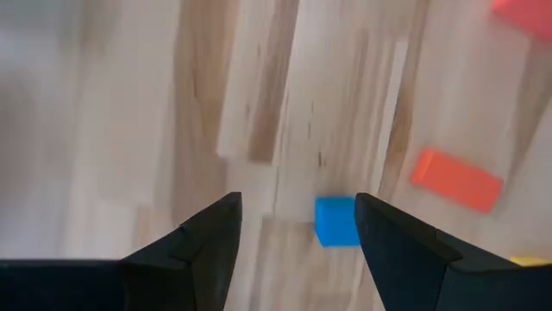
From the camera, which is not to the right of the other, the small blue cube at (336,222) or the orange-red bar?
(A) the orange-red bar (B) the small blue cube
(B) the small blue cube
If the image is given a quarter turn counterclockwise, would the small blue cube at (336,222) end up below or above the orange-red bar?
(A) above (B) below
(B) below
